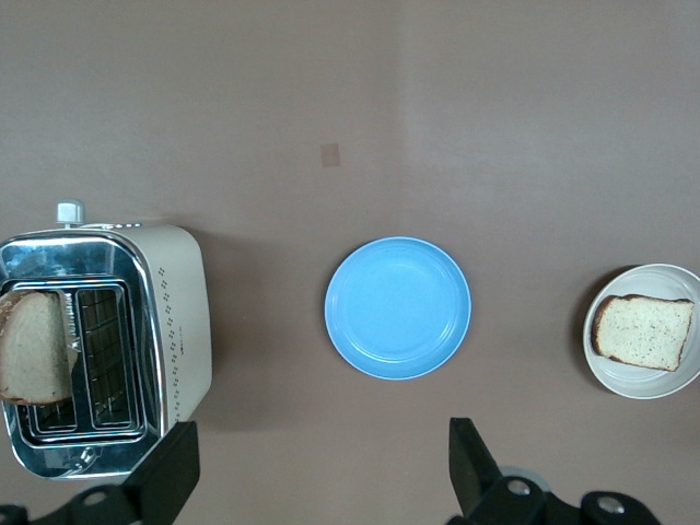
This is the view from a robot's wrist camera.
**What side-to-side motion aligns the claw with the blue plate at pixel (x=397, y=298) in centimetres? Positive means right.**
7.0

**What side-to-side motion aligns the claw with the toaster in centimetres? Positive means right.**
-20.0

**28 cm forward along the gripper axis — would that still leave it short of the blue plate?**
Yes

